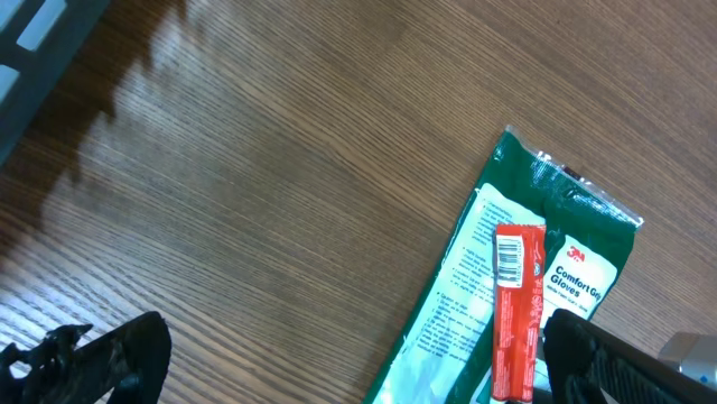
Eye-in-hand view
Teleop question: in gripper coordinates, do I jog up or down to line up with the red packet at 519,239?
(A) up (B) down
B
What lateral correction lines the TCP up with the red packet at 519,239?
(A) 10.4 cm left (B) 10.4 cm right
B
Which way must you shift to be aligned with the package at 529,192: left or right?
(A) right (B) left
A
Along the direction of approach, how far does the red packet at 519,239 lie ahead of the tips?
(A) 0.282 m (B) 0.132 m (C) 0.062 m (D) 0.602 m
B
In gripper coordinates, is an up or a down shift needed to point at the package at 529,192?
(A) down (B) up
A
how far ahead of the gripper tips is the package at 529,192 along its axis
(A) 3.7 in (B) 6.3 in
B
